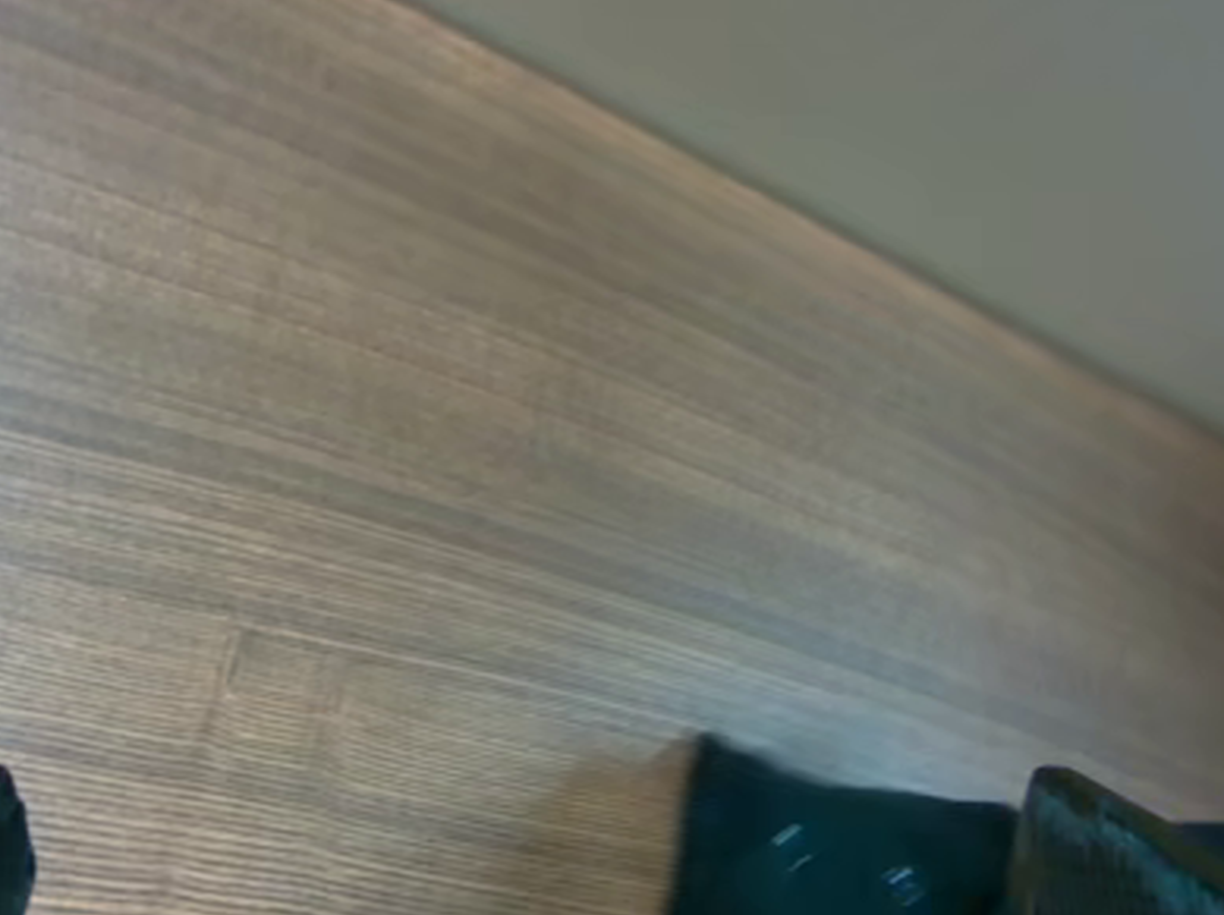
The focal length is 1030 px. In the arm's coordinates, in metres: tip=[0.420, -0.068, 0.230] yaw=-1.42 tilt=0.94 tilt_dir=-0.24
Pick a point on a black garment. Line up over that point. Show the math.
Black garment: at (844, 897)
Where the gripper would land: (137, 849)
Error right in the image ≈ 0.231 m
Error up in the image ≈ -0.013 m
Image right, in the arm's axes = (cos(yaw), sin(yaw)) = (cos(-1.42), sin(-1.42)) = (0.150, -0.989)
Image up, in the arm's axes = (-sin(yaw), cos(yaw)) = (0.989, 0.150)
Move = error right * image right + error up * image up = 0.231 * (0.150, -0.989) + (-0.013) * (0.989, 0.150) = (0.022, -0.230) m
Goal = tip + move = (0.420, -0.068) + (0.022, -0.230) = (0.442, -0.298) m
Distance to move = sqrt(0.022^2 + (-0.230)^2) = 0.231 m
Lined up before the move (within 0.02 m)? 0.231 >= 0.02, so no
